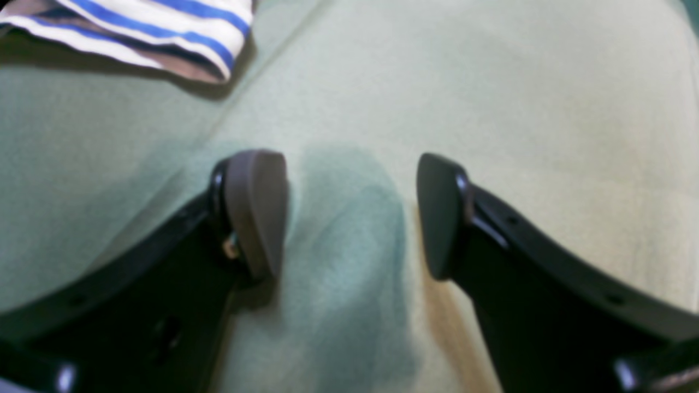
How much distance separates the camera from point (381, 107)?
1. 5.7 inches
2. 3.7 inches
1.
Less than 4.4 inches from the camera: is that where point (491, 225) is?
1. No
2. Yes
2.
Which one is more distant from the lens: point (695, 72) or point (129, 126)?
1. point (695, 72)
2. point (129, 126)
1.
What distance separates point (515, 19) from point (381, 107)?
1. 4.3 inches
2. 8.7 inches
1.
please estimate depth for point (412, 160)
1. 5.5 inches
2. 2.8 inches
1.
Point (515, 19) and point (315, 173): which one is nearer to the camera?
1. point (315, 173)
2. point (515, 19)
1.
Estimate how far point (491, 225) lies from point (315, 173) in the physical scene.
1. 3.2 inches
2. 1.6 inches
1.
